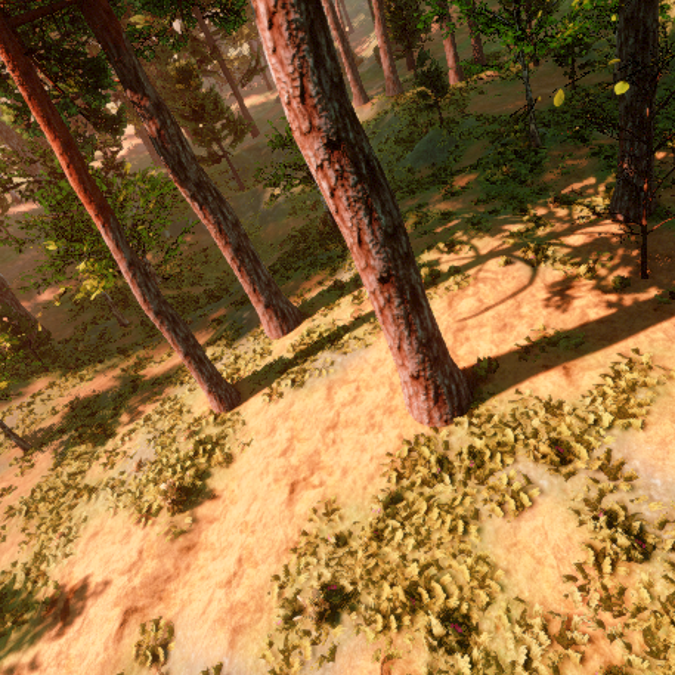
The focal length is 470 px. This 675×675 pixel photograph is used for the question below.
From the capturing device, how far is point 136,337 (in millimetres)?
23841

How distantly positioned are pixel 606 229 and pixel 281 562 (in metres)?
12.7

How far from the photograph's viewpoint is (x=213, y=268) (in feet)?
98.1

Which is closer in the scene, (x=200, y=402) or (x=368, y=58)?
(x=200, y=402)

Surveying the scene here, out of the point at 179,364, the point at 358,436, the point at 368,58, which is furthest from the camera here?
the point at 368,58

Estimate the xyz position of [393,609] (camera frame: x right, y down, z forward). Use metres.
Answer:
(1.00, 4.68, 8.34)

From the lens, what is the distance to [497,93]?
26361 millimetres

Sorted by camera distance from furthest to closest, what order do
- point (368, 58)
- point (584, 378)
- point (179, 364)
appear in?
point (368, 58), point (179, 364), point (584, 378)

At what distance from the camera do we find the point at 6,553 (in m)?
13.8

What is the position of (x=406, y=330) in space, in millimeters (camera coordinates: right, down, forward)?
(1384, -163, 9183)

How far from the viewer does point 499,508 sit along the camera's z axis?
28.5 ft

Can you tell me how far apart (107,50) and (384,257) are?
937cm

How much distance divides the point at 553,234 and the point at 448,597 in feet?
36.1

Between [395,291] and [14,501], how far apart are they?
14.3 meters

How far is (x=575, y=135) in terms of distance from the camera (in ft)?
59.8

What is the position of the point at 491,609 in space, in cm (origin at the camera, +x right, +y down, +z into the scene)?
(251, 439, 770)

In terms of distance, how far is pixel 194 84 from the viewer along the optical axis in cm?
2988

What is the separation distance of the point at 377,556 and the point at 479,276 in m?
8.37

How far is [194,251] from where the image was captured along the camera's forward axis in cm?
3084

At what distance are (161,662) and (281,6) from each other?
38.3 feet

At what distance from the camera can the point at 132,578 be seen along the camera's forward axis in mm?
11320

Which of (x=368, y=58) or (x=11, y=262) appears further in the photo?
(x=368, y=58)

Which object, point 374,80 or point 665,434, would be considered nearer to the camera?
point 665,434
